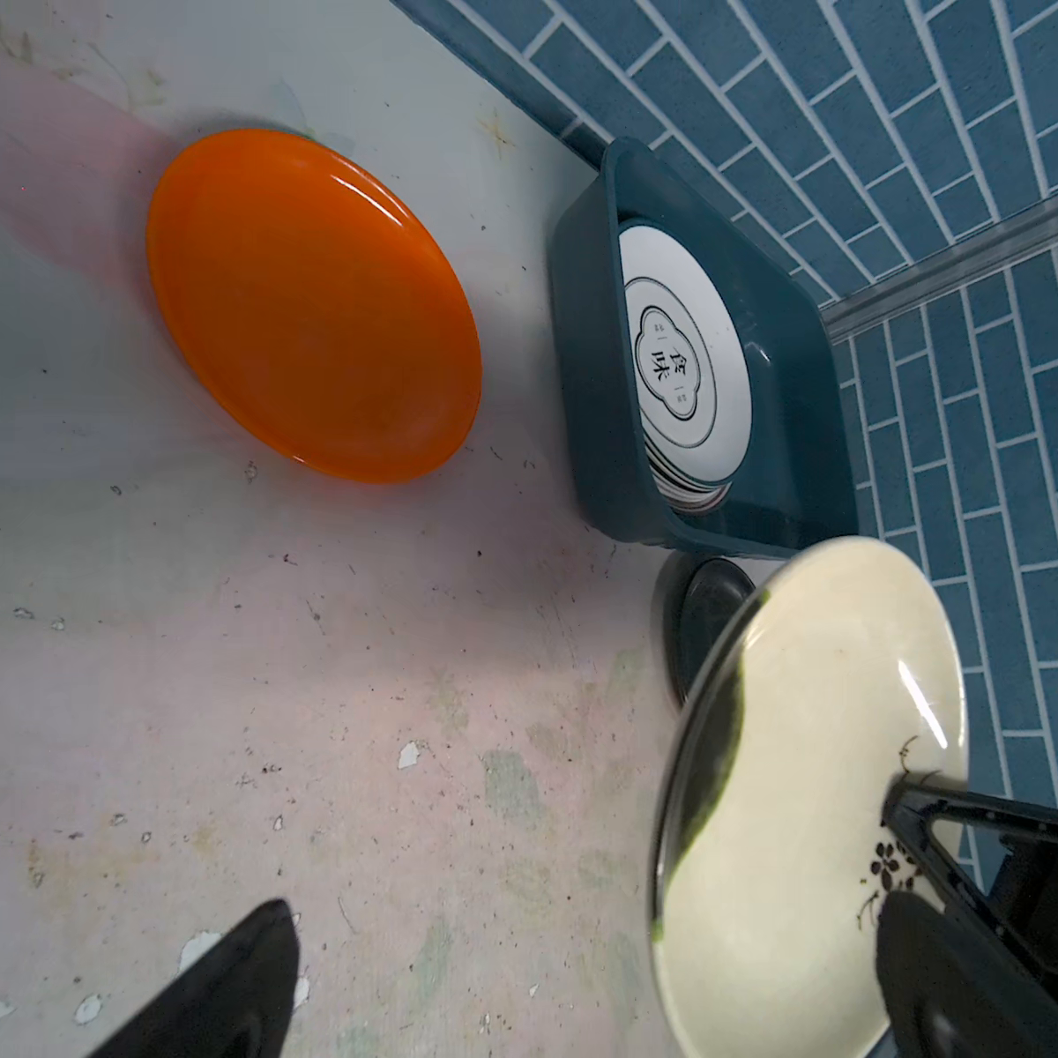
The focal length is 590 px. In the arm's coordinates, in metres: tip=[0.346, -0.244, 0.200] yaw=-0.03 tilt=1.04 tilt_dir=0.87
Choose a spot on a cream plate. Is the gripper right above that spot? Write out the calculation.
Cream plate: pixel (828, 703)
Where the gripper would land: (200, 832)
Error right in the image: about 0.115 m
Error up in the image: about 0.038 m
Image right, in the arm's axes = (cos(yaw), sin(yaw)) = (cos(-0.03), sin(-0.03)) = (1.000, -0.030)
Image up, in the arm's axes = (-sin(yaw), cos(yaw)) = (0.030, 1.000)
Move = error right * image right + error up * image up = 0.115 * (1.000, -0.030) + 0.038 * (0.030, 1.000) = (0.116, 0.035) m
Target = tip + move = (0.346, -0.244) + (0.116, 0.035) = (0.462, -0.209) m
Distance to move = sqrt(0.116^2 + 0.035^2) = 0.121 m
Lined up (within 0.02 m)? 0.121 >= 0.02, so no
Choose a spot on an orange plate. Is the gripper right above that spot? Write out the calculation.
Orange plate: pixel (316, 314)
Where the gripper would land: (200, 832)
Error right in the image: about 0.014 m
Error up in the image: about 0.213 m
Image right, in the arm's axes = (cos(yaw), sin(yaw)) = (cos(-0.03), sin(-0.03)) = (1.000, -0.030)
Image up, in the arm's axes = (-sin(yaw), cos(yaw)) = (0.030, 1.000)
Move = error right * image right + error up * image up = 0.014 * (1.000, -0.030) + 0.213 * (0.030, 1.000) = (0.020, 0.213) m
Target = tip + move = (0.346, -0.244) + (0.020, 0.213) = (0.366, -0.031) m
Distance to move = sqrt(0.020^2 + 0.213^2) = 0.214 m
Lined up (within 0.02 m)? 0.214 >= 0.02, so no
